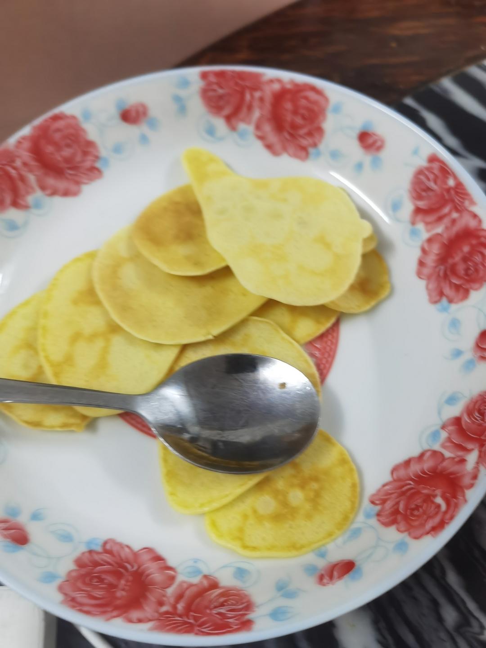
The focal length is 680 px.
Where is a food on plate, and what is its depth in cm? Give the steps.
Location: (279, 231)
Edge pixels: (182, 160), (354, 275)
Apparent span = sqrt((354 - 182)**2 + (275 - 160)**2) = 207 px
Actual span ~ 7.8 cm
Depth = focal length * actual span / apparent span = 680 * 7.8 / 207 = 25.6 cm
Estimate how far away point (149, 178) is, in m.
0.283
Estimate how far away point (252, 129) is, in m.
0.281
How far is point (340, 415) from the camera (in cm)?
24.5
